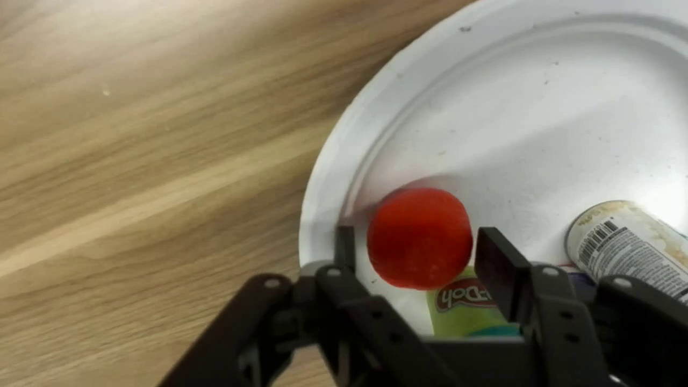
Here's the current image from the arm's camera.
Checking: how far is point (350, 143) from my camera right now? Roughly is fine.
Looks like 15 centimeters.
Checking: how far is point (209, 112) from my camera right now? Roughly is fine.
Looks like 16 centimeters.
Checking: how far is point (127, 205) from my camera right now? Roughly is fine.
Looks like 18 centimeters.
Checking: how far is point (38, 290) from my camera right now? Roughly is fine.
Looks like 20 centimeters.
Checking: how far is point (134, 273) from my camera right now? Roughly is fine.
Looks like 20 centimeters.
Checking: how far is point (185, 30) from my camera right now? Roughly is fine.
Looks like 15 centimeters.
